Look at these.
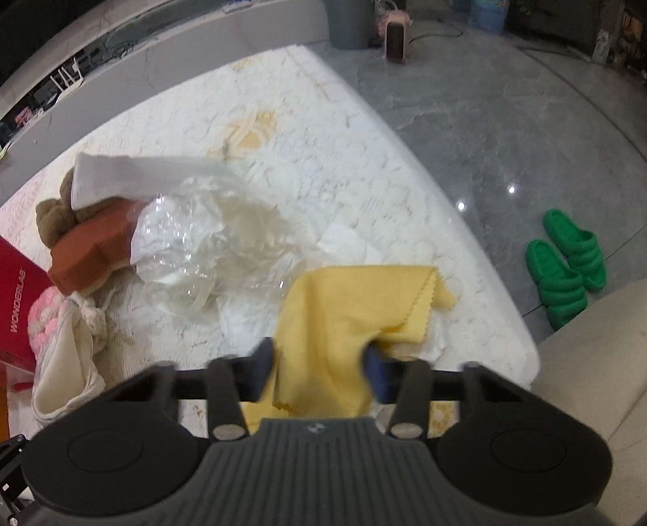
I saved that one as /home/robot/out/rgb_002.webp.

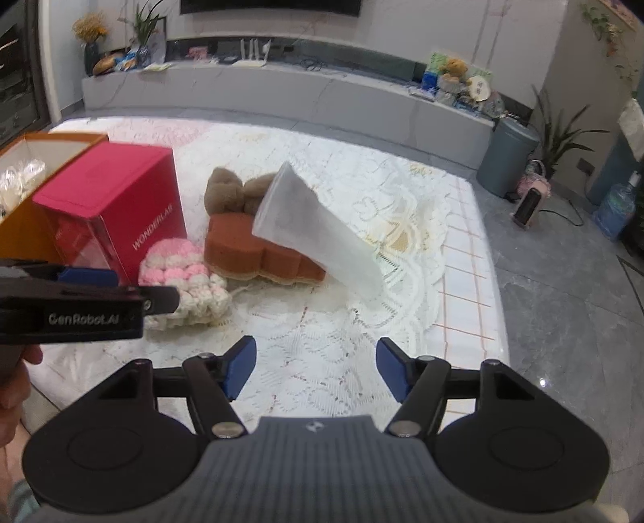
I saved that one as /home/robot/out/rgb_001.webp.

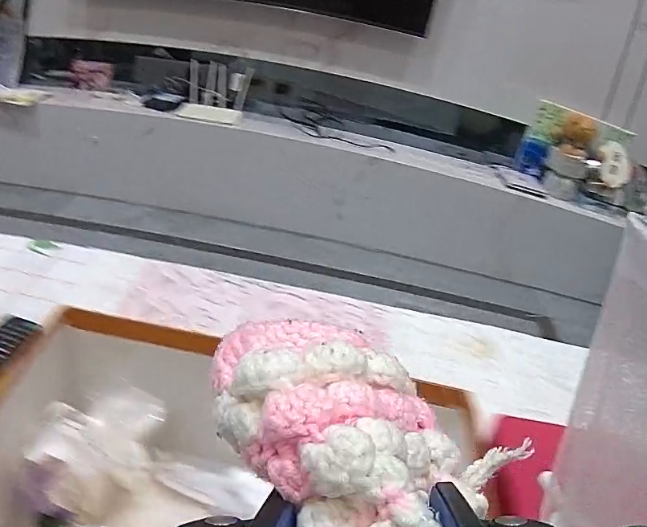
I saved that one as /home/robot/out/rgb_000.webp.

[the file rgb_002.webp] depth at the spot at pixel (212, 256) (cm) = 15.2
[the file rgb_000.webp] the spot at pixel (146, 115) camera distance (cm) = 181.1
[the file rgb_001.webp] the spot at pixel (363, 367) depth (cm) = 23.5
